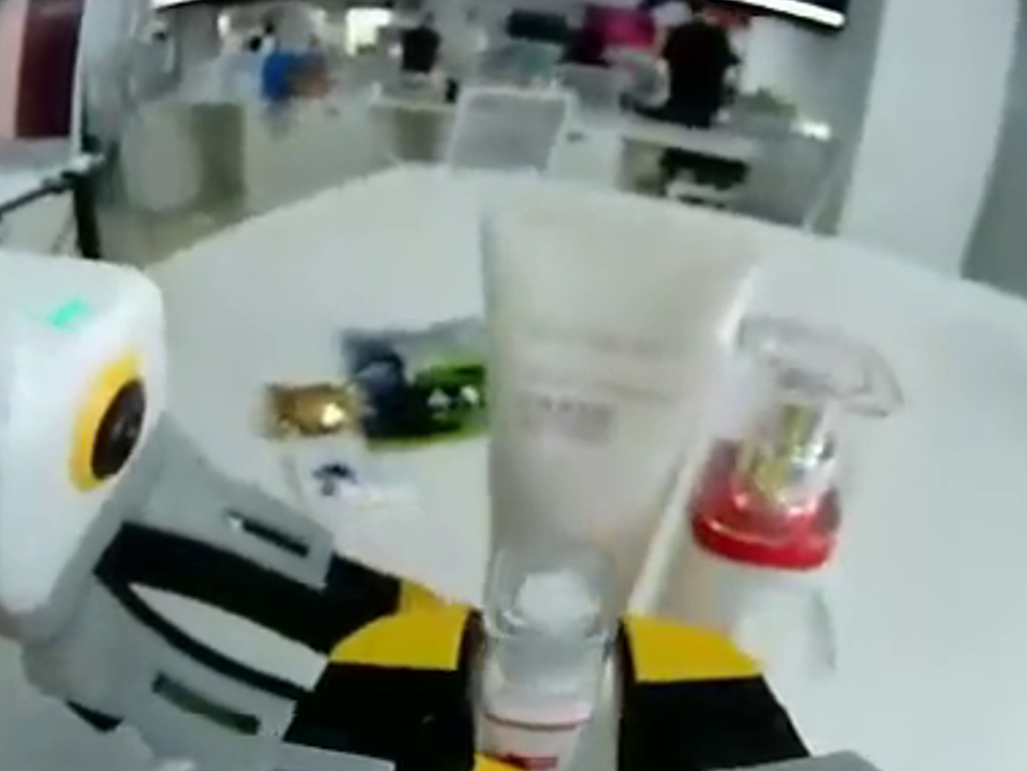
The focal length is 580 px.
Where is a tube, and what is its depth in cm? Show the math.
Location: (617, 295)
Edge pixels: (490, 353), (700, 421)
Apparent size = sqrt((700 - 490)**2 + (421 - 353)**2) = 221 px
Real size ~ 5.1 cm
Distance from the camera = focal length * real size / apparent size = 580 * 5.1 / 221 = 13.4 cm
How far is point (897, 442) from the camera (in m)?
0.393
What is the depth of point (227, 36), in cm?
325.8
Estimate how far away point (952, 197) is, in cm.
229.6
